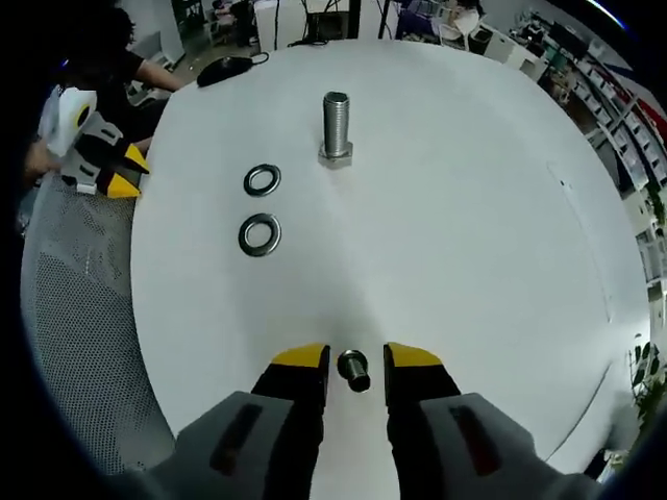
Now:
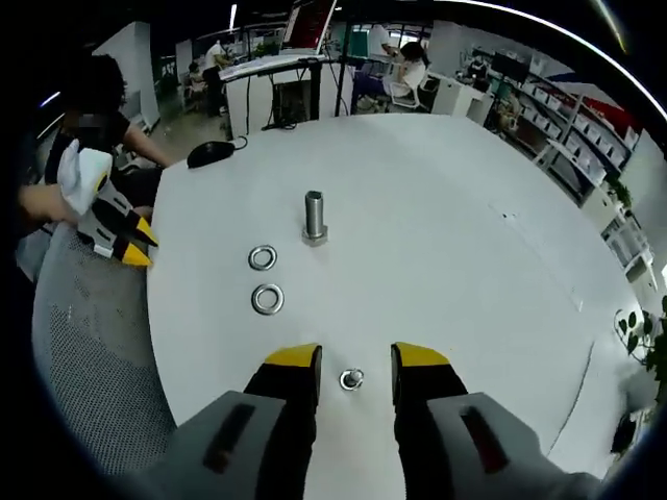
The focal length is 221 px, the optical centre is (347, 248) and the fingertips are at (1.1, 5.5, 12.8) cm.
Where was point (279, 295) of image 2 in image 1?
[276, 230]
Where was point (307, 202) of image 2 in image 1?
[327, 106]
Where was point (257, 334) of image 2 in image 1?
[241, 281]
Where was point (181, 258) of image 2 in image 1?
[175, 185]
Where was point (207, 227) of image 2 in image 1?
[206, 146]
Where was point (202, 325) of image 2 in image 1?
[182, 265]
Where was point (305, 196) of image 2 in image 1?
[324, 98]
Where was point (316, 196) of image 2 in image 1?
[339, 98]
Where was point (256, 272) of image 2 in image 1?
[252, 198]
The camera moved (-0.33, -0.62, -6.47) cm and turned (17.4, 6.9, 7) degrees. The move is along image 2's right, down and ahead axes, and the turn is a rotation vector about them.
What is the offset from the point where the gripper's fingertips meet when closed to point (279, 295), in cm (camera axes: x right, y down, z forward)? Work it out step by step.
Match in image 1: (276, 230)
Lens distortion: small
Corrected for the turn = (276, 230) rotated by (-17.4, -6.9, -7) degrees = (245, 310)
Shift in x = 245 - 279 = -34 px
Pixels from centre = 245 - 347 = -102 px
Depth = (focal length * move right - pixels from centre * move ahead) / shift = (221 * (-0.33) - (-102) * (-6.47)) / (-34) = (-72.93 - 659.94) / (-34) = -732.87 / (-34) = 21.6 cm
Right of the camera ~ -7.0 cm
Down from the camera ~ 4.8 cm
Offset = (right, down, depth) - fingertips = (-7.0, 4.8, 21.6) - (1.1, 5.5, 12.8) = (-8.1, -0.7, 8.8) cm
Would the fingertips close on that exact spot? no
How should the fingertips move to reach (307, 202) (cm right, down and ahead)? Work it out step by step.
Match in image 1: (327, 106)
Lens distortion: too large to triangulate
Estimated depth ~ 22.1 cm
Right of the camera ~ -4.0 cm
Down from the camera ~ -4.8 cm
Offset = (right, down, depth) - fingertips = (-4.0, -4.8, 22.1) - (1.1, 5.5, 12.8) = (-5.1, -10.3, 9.3) cm
Would the fingertips close on that exact spot? no
